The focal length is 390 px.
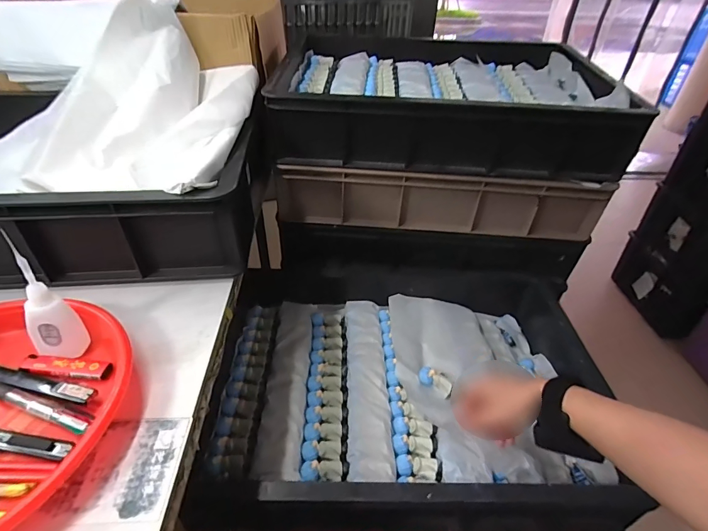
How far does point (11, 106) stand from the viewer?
73.6cm

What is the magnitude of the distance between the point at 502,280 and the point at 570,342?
6.97 inches

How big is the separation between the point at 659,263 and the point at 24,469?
1816mm

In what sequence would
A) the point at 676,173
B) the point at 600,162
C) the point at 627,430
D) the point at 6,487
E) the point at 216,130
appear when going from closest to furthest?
the point at 6,487
the point at 627,430
the point at 216,130
the point at 600,162
the point at 676,173

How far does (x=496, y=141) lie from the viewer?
609mm

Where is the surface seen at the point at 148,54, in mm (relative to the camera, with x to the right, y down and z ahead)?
(-310, -319, 586)

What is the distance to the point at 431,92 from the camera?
721 mm

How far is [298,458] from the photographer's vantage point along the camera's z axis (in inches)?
20.60

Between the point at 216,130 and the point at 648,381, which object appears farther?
the point at 648,381

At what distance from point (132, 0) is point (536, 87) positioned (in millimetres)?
704

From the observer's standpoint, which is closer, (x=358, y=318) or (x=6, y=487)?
(x=6, y=487)

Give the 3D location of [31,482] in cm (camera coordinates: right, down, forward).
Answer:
(-23.7, 16.0, 28.6)

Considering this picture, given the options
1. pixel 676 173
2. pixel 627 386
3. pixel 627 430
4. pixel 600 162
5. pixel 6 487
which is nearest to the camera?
pixel 6 487

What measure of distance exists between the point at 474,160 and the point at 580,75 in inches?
12.96

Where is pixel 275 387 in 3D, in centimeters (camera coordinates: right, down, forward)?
(-12.2, 19.0, 60.1)

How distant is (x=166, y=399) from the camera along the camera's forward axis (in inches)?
14.12

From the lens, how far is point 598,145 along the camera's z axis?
2.091 feet

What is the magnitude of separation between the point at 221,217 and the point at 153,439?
0.233 meters

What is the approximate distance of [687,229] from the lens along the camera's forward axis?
130.2cm

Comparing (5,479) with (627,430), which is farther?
(627,430)

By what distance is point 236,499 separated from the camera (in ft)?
1.609

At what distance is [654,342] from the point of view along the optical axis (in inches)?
57.50

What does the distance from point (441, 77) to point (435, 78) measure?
0.061 ft
